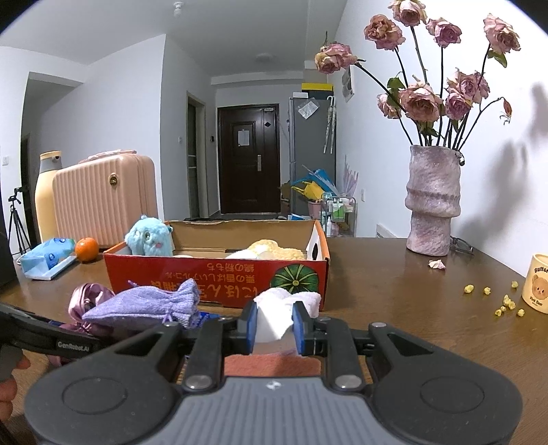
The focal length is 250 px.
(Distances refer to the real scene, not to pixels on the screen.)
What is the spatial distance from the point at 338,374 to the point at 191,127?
166.91 inches

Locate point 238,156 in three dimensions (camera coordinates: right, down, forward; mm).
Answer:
(-700, -1750, 4695)

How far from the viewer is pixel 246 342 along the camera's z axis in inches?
3.58

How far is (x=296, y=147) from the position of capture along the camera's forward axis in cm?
289.1

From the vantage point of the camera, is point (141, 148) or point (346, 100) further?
point (141, 148)

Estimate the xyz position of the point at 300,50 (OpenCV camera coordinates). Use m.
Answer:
(0.378, -2.920, 2.937)

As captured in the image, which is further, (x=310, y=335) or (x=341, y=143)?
(x=341, y=143)

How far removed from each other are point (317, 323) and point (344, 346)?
26 millimetres

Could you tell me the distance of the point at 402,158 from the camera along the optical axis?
1.09 meters

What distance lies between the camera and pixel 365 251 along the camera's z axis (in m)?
0.54

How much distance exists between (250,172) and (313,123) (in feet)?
7.22

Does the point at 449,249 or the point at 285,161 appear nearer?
the point at 449,249

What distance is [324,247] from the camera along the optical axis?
34.2 centimetres

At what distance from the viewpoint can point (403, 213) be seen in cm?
112.0

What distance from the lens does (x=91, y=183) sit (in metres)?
0.50

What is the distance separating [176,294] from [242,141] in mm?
4870

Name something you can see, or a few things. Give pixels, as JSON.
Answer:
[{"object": "white cloth", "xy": [276, 307]}]

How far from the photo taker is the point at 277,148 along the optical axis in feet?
15.15
